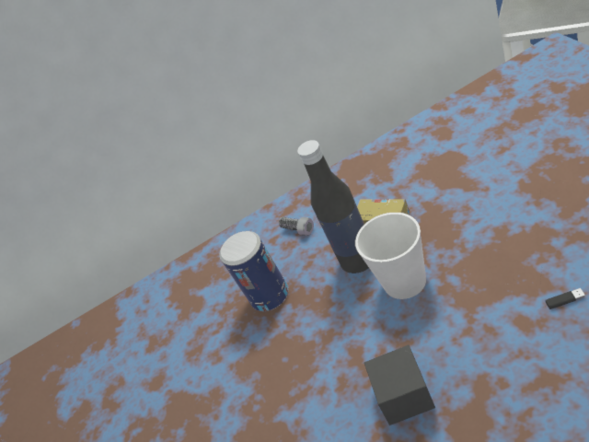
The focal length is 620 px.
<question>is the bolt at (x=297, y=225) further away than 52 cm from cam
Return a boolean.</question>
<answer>true</answer>
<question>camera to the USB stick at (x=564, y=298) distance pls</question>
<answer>78.5 cm</answer>
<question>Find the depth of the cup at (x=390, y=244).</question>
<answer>90.3 cm</answer>
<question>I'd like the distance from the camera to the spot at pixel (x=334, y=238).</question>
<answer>90.7 cm</answer>
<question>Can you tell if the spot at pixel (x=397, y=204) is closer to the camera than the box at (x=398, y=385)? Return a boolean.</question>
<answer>false</answer>
